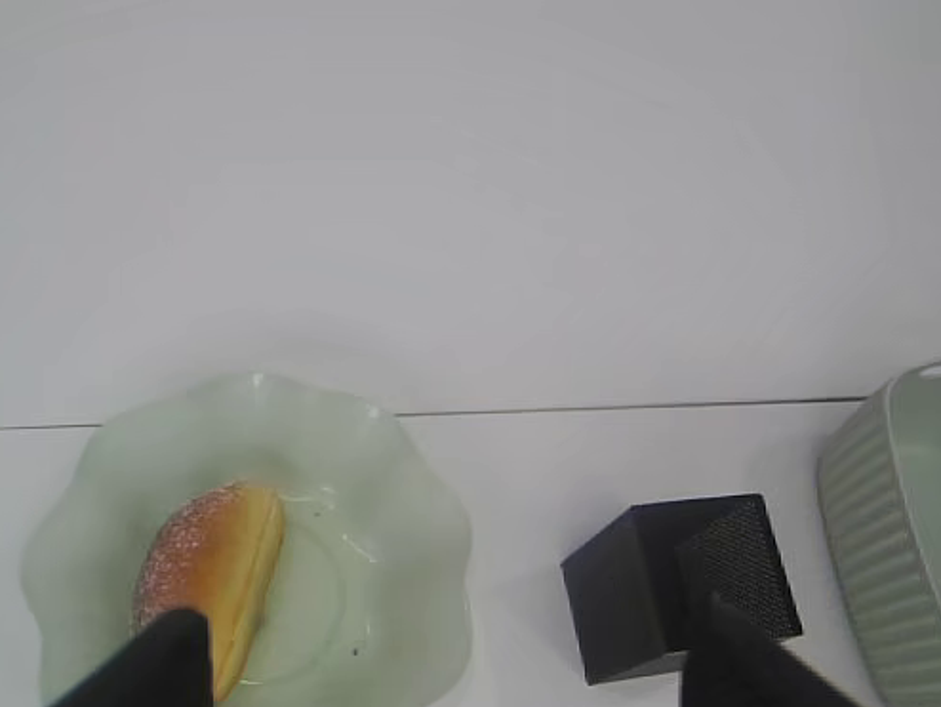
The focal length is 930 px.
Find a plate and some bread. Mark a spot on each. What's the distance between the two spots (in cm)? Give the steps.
Plate: pixel (393, 667), depth ≈ 48.6 cm
Bread: pixel (210, 566), depth ≈ 45.3 cm
Offset across the image ≈ 10.4 cm
Depth offset = 48.6 − 45.3 = 3.3 cm
Distance = √(offset across the image² + depth offset²) = √(10.4² + 3.3²) = 10.9 cm
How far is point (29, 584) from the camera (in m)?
0.44
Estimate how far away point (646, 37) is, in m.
0.74
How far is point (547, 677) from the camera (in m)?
0.53
